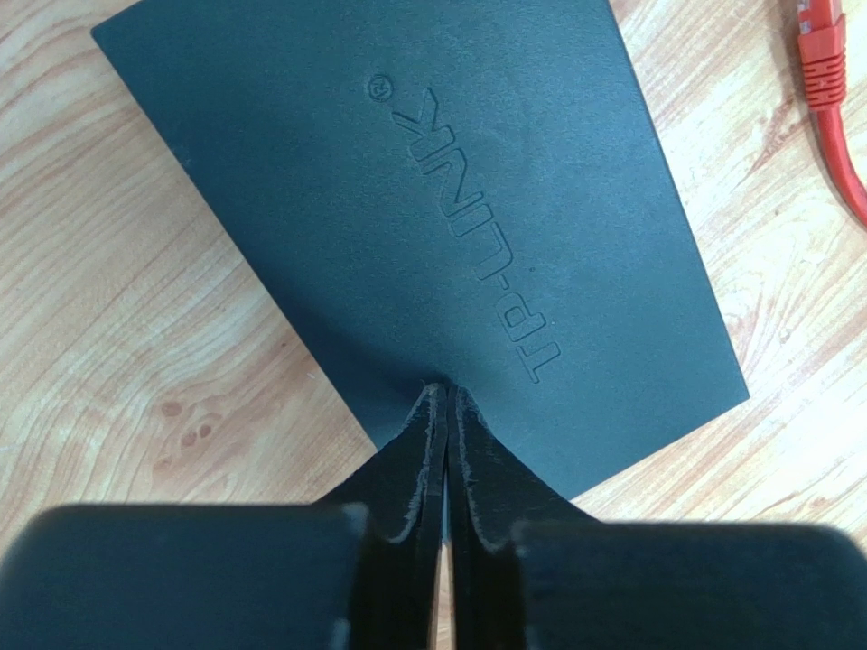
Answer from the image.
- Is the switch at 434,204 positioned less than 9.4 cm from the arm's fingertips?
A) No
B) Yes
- B) Yes
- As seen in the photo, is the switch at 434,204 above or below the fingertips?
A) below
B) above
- B) above
